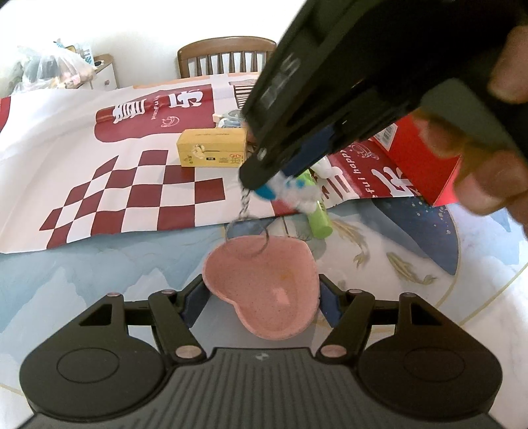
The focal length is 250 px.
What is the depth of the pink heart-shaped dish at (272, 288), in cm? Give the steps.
Physical size: about 5.8 cm
Opposite edges: (208, 287), (319, 287)
Apparent size = 319 - 208 = 111 px
Distance from the camera = focal length * physical size / apparent size = 250 * 5.8 / 111 = 13.1 cm
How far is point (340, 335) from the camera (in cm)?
6.7
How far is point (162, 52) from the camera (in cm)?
87.1
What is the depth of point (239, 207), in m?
0.214
